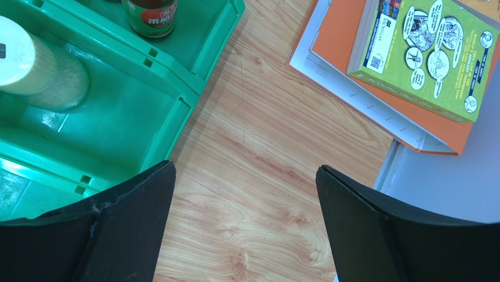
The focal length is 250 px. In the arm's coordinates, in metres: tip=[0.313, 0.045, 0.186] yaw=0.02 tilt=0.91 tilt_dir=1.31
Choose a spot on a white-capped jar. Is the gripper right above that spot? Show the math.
White-capped jar: pixel (44, 76)
Where the gripper would land: (200, 151)
Error right in the picture ≈ -0.128 m
Error up in the picture ≈ 0.065 m
Picture right, in the arm's axes = (cos(yaw), sin(yaw)) = (cos(0.02), sin(0.02)) = (1.000, 0.020)
Picture up, in the arm's axes = (-sin(yaw), cos(yaw)) = (-0.020, 1.000)
Move = error right × picture right + error up × picture up = -0.128 × (1.000, 0.020) + 0.065 × (-0.020, 1.000) = (-0.129, 0.062) m
Target = tip + move = (0.313, 0.045) + (-0.129, 0.062) = (0.184, 0.107) m
Length of the move = √((-0.129)² + 0.062²) = 0.143 m
Lined up (within 0.02 m)? 0.143 ≥ 0.02, so no
